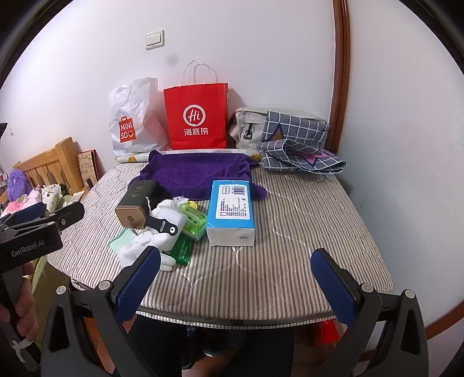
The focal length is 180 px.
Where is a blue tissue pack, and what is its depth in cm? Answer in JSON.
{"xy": [229, 219], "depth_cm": 32.8}
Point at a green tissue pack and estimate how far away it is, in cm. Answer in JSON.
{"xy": [194, 229], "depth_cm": 33.9}
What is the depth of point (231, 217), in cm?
33.2
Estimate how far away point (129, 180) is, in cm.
54.8
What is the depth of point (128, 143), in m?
0.602
